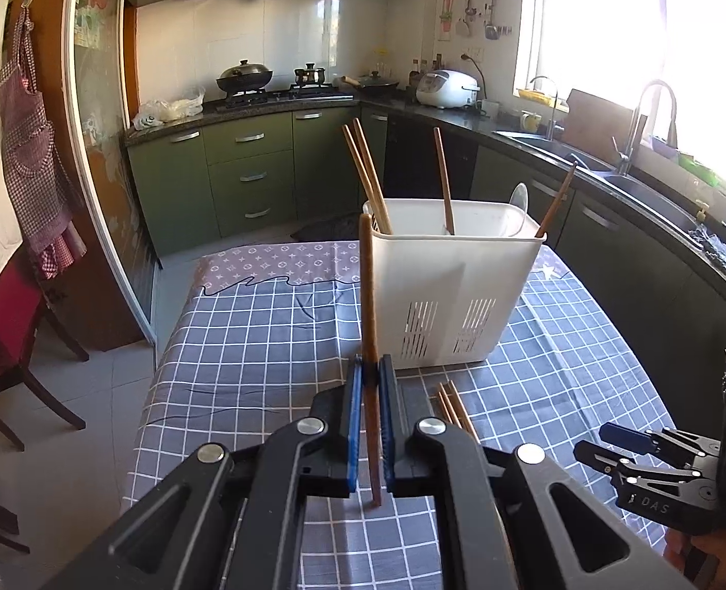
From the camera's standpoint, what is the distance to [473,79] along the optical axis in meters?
1.315

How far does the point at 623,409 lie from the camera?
257mm

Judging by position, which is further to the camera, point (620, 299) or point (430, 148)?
point (430, 148)

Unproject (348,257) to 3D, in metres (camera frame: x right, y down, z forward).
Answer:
(-0.021, -0.055, 0.462)

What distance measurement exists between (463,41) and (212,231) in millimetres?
1813

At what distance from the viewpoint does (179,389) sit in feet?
0.917

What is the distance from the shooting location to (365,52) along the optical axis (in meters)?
1.769

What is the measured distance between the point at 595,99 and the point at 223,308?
1.524 metres

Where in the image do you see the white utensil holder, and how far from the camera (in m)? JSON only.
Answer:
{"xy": [448, 285], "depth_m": 0.239}

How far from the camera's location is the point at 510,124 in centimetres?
123.1

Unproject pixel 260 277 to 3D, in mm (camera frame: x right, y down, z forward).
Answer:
(-142, -24, 422)

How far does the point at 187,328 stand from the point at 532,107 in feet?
5.377

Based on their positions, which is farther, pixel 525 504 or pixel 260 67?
pixel 260 67

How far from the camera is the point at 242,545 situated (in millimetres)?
41

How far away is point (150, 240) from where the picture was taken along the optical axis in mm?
1509

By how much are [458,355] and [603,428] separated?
0.543 feet

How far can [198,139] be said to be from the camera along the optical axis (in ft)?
4.143

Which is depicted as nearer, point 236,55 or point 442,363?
point 442,363
